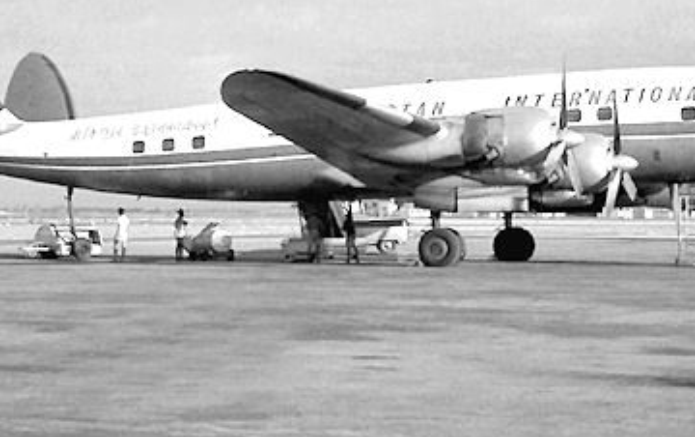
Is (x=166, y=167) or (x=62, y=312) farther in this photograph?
(x=166, y=167)

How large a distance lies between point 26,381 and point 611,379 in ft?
16.3

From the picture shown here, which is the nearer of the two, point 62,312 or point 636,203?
point 62,312

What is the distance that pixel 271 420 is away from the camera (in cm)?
953

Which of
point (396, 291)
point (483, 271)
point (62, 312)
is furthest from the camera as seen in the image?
point (483, 271)

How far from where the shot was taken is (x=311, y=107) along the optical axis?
99.1 feet

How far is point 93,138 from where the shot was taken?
38922 mm

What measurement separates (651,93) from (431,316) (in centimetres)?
1582

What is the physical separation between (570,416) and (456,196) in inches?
871

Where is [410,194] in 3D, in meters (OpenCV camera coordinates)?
(1.54, -0.59, 33.28)

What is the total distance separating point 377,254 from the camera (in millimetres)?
41636

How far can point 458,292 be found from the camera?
22.9m

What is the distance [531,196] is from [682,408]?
21.5 meters

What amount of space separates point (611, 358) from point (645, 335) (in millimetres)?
2426

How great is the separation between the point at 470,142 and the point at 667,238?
39.6 metres

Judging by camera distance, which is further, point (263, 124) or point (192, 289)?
point (263, 124)

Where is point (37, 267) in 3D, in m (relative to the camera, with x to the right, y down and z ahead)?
(-7.55, 1.20, 33.95)

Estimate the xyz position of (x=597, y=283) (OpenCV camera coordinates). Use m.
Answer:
(4.76, 1.23, 25.71)

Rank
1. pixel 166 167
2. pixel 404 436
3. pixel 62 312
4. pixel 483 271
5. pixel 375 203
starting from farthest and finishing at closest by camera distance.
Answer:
pixel 375 203 > pixel 166 167 > pixel 483 271 > pixel 62 312 > pixel 404 436

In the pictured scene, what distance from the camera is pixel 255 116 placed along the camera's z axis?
3174cm

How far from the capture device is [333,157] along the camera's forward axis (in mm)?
33026

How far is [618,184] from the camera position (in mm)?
31706

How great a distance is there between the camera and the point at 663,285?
25078 mm
